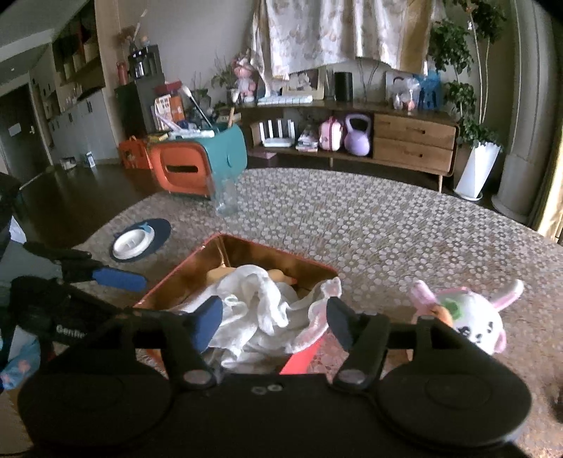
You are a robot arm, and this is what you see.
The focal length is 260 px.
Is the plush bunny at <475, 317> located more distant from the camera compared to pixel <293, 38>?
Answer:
no
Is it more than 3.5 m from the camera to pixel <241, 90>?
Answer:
no
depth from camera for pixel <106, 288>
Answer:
37.2 cm
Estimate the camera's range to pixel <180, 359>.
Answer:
6.2 cm
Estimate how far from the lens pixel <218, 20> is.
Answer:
153.5 cm
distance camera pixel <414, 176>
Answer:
150.8 cm
